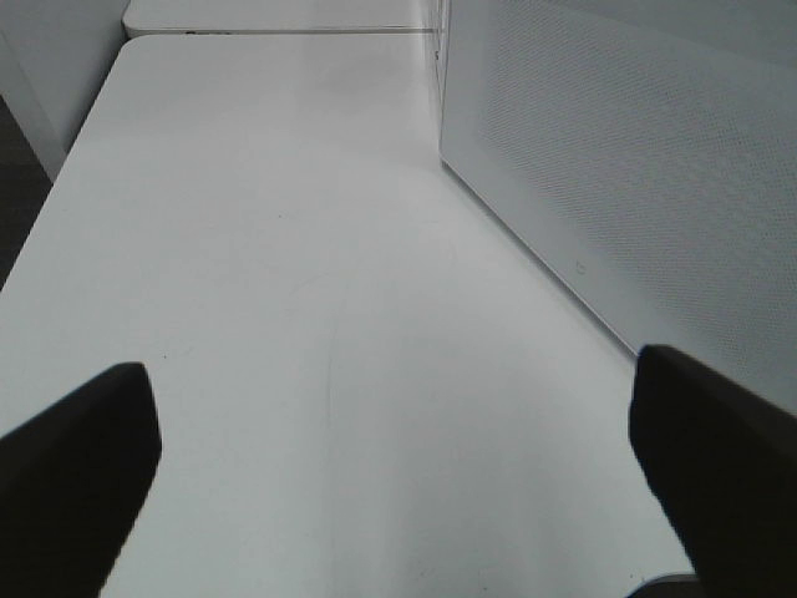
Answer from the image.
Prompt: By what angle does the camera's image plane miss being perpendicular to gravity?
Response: 38 deg

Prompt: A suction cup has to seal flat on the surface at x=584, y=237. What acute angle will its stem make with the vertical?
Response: 89 deg

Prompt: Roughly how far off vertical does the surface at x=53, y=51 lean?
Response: 2 deg

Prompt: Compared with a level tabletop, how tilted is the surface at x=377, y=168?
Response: 0 deg

